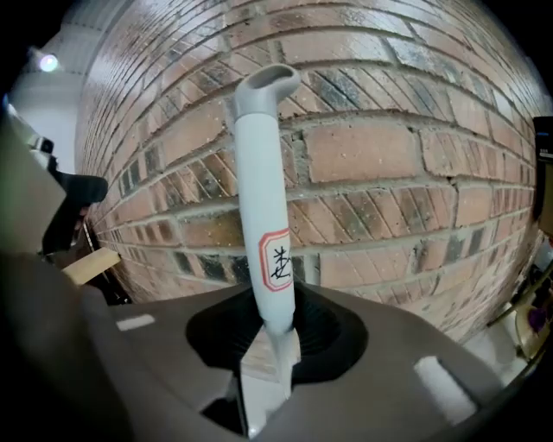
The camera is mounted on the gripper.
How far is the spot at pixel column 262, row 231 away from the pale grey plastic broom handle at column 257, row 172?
0.029 m
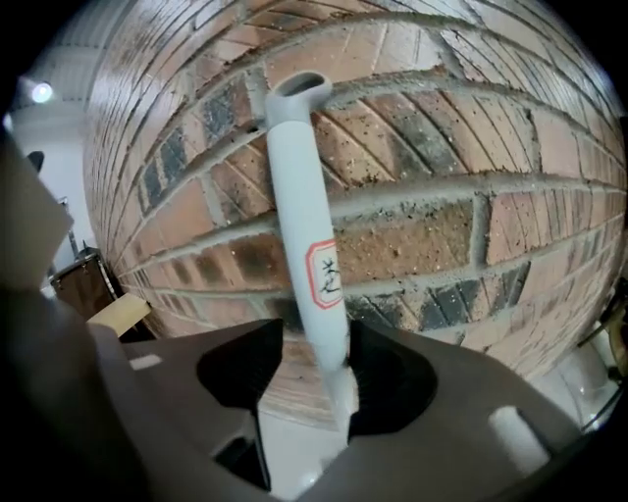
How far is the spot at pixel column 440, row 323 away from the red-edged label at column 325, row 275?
0.118 m
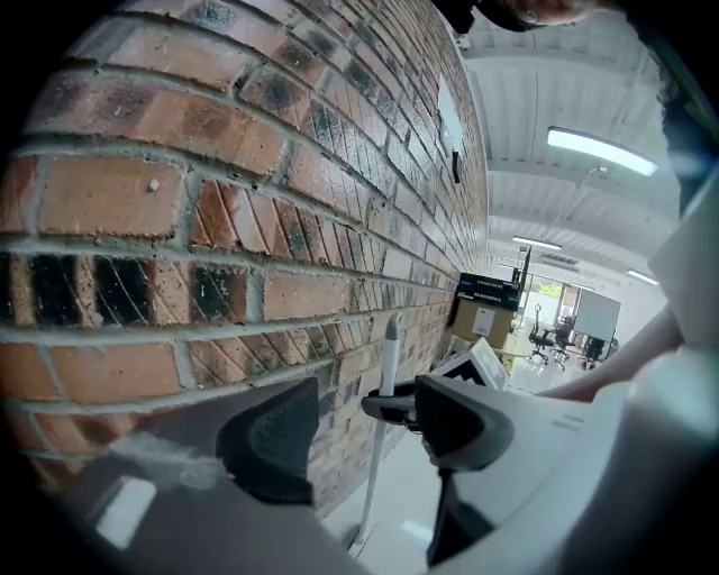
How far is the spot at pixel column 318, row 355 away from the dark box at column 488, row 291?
1.004 m
